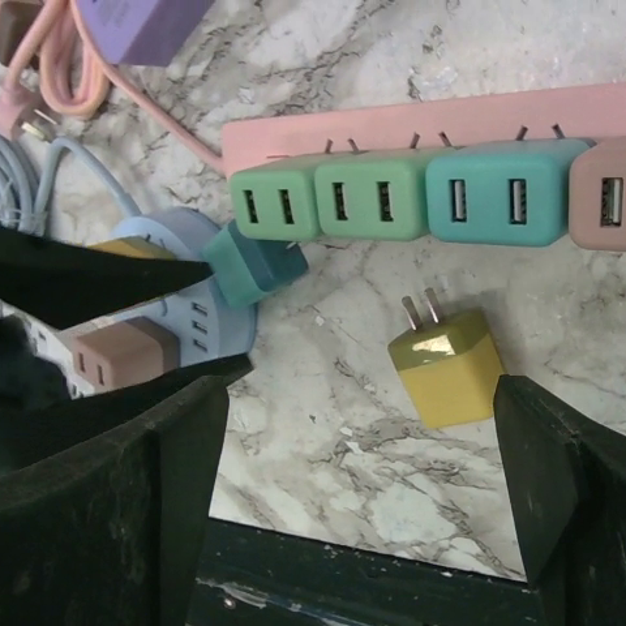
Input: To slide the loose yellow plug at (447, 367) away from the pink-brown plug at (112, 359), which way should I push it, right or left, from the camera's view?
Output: right
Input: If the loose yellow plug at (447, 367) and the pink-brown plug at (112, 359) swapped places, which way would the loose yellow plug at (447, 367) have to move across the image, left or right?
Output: left
